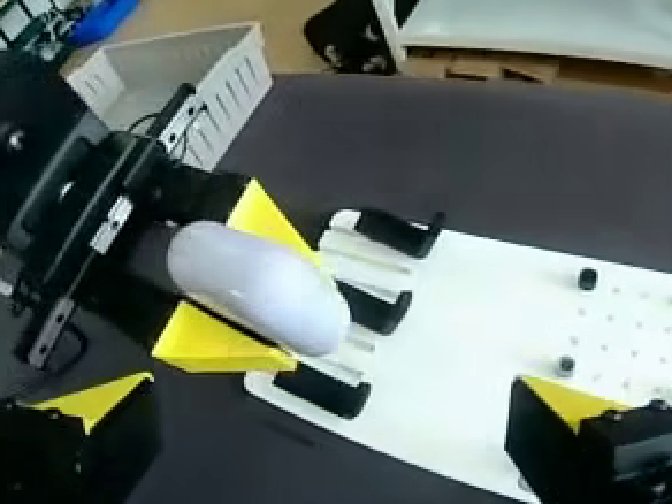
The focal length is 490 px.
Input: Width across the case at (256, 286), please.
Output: 25 millimetres
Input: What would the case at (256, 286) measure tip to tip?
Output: 58 millimetres
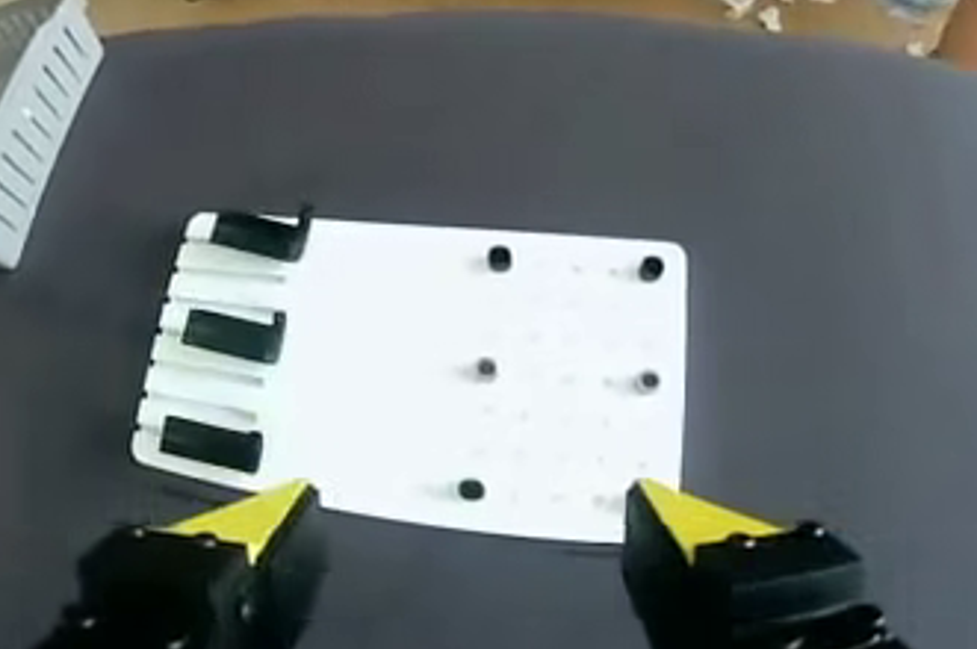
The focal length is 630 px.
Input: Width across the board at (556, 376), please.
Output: 160 millimetres
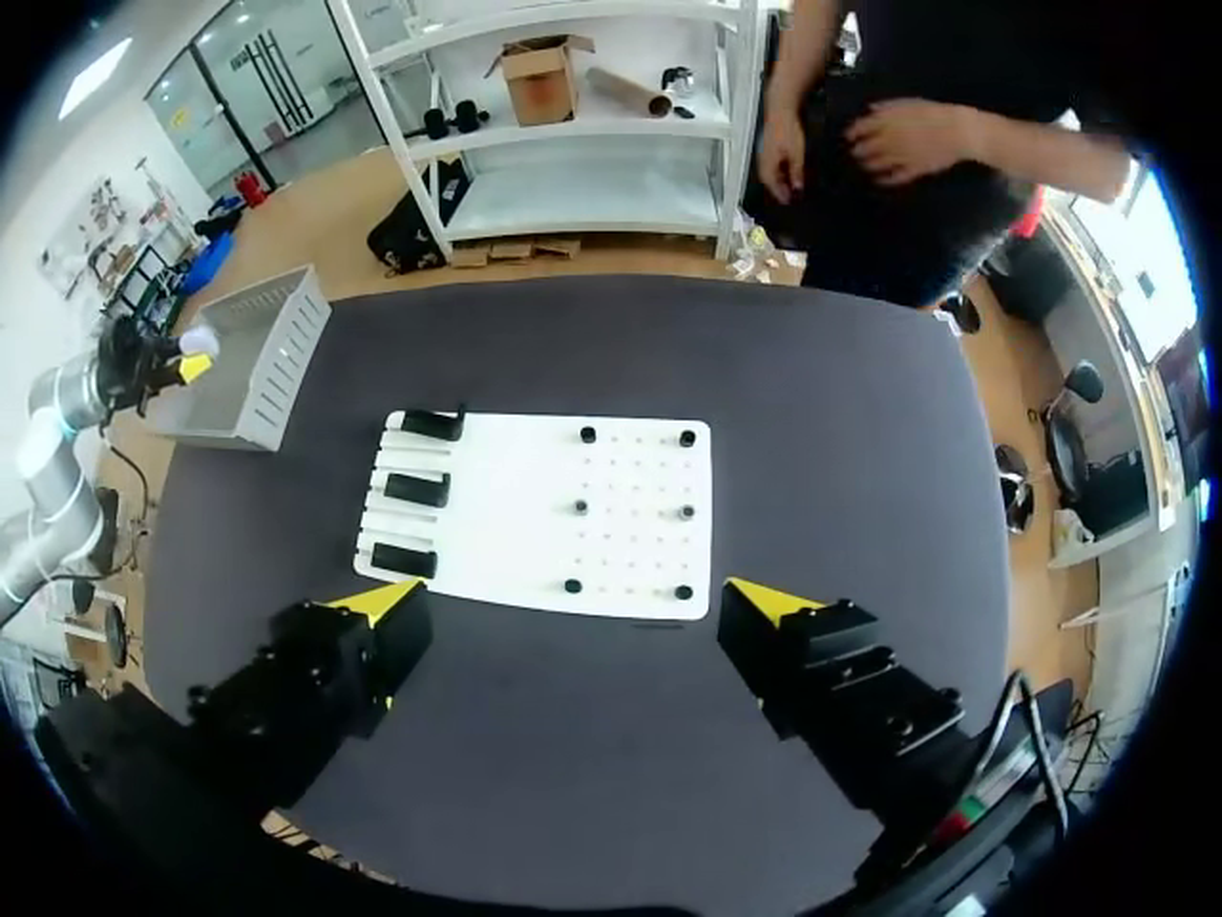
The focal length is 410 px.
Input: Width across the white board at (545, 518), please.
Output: 159 millimetres
